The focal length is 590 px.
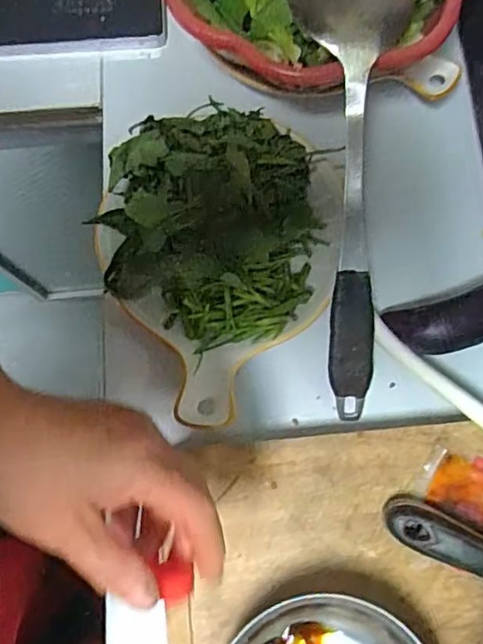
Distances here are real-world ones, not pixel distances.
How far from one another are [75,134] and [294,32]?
25.9cm

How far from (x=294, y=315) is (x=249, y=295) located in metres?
0.04

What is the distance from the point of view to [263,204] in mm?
417

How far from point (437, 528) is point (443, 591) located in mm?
45

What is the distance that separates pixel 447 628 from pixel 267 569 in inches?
4.77

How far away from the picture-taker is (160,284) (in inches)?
17.35

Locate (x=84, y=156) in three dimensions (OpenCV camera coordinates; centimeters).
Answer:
(-16.7, -17.7, 63.3)

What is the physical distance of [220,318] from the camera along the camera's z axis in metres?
0.44

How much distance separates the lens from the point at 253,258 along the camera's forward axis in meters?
0.43

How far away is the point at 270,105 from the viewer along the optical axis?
51.7 centimetres

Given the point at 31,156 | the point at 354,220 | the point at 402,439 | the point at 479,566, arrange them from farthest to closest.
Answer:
1. the point at 31,156
2. the point at 354,220
3. the point at 402,439
4. the point at 479,566

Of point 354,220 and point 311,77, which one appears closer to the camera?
point 311,77

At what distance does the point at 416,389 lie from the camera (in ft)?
1.46

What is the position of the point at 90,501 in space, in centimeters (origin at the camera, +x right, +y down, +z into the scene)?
(-6.4, 7.5, 25.7)

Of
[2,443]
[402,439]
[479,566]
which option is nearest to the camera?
[2,443]

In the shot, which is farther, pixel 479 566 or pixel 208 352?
pixel 208 352

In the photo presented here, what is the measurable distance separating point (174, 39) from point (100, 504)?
423mm

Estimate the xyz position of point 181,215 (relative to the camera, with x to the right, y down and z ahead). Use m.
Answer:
(-0.043, -0.076, 0.418)

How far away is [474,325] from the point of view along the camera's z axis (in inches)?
17.10

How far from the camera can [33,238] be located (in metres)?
0.87

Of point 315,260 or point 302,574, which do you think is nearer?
point 302,574

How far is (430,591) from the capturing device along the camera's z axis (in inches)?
15.38

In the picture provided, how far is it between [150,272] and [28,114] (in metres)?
0.21
